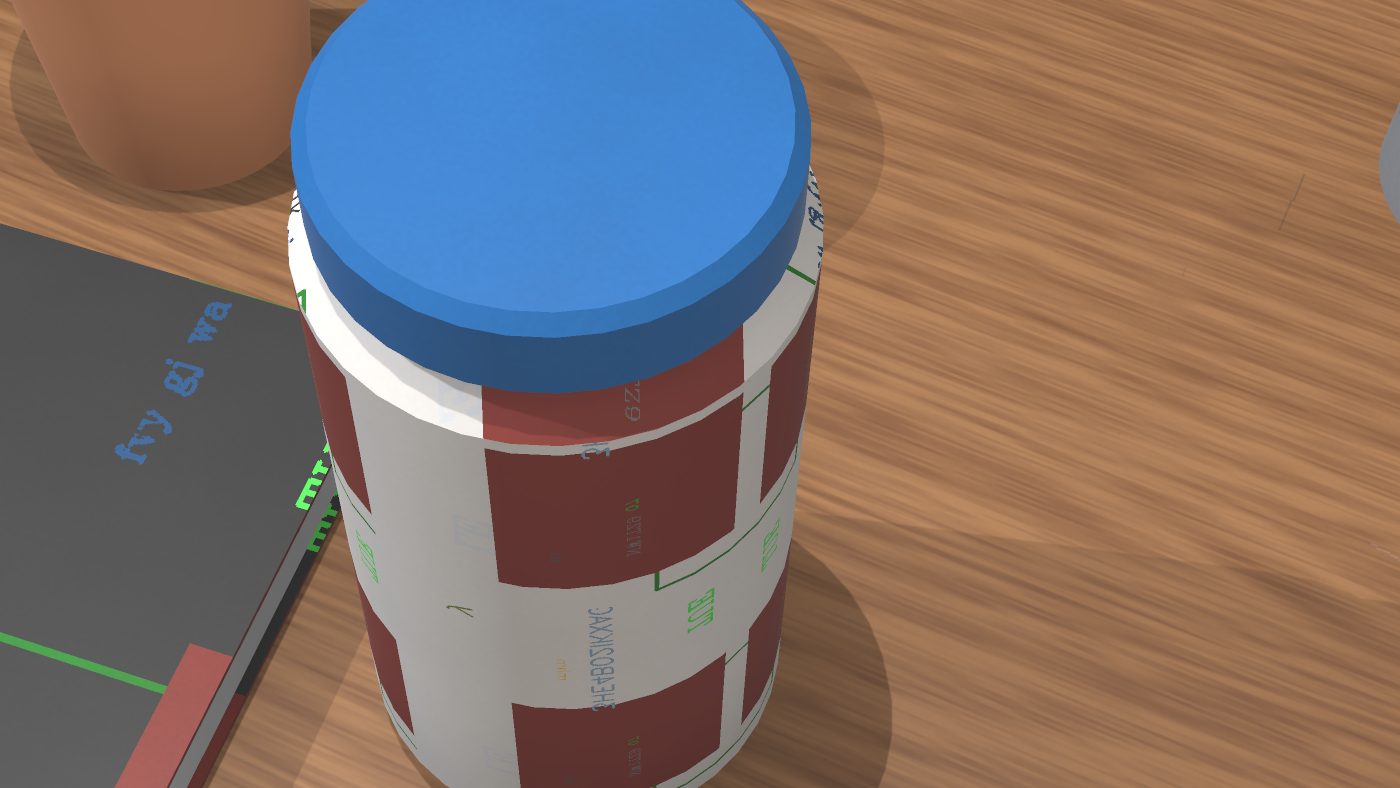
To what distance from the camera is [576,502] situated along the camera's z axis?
27.2 cm

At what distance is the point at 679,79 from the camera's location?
0.267 metres

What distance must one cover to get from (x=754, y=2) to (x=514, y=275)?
0.224 metres

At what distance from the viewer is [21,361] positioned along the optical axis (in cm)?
38.9

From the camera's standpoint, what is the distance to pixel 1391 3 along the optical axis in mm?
465

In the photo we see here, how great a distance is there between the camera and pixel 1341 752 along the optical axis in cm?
37.0

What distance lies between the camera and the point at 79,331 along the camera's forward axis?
1.289ft

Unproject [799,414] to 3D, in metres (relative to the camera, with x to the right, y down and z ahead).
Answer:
(0.013, 0.003, 0.297)

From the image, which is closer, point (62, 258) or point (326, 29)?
point (62, 258)

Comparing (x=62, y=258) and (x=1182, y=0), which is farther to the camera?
(x=1182, y=0)

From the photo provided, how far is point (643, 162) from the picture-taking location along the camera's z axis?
0.852 ft

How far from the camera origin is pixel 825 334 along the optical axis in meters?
0.415

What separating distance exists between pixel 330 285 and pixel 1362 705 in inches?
7.89

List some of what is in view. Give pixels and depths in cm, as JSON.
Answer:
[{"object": "jar", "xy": [562, 371], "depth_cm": 25.4}]

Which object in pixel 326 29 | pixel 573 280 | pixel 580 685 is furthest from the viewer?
pixel 326 29

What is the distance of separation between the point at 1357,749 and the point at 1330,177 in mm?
123

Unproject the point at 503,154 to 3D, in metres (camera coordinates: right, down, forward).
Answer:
(-0.023, -0.028, 0.260)

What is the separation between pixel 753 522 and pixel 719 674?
38 millimetres
